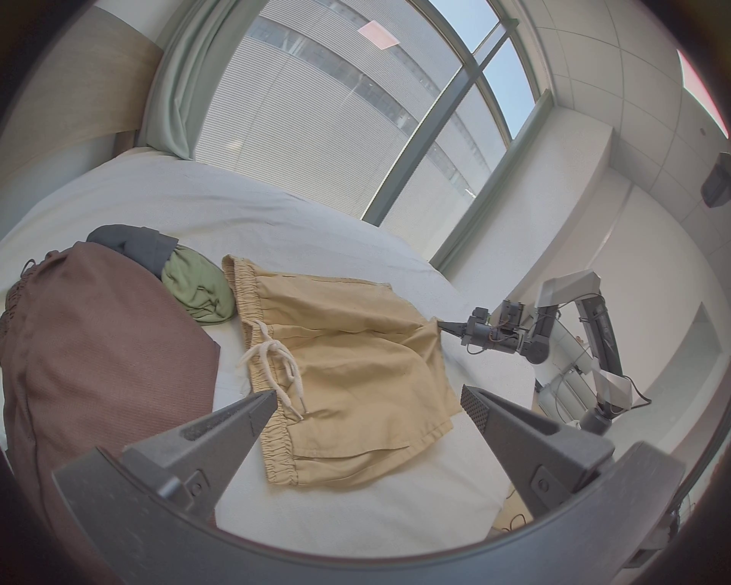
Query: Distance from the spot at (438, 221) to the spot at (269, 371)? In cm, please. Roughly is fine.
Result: 200 centimeters.
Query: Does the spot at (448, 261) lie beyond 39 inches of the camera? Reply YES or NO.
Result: YES.
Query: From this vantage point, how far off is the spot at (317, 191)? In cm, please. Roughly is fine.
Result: 120 centimeters.
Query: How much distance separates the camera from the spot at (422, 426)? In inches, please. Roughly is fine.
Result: 10 inches.
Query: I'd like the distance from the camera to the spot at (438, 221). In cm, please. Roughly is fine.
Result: 183 centimeters.
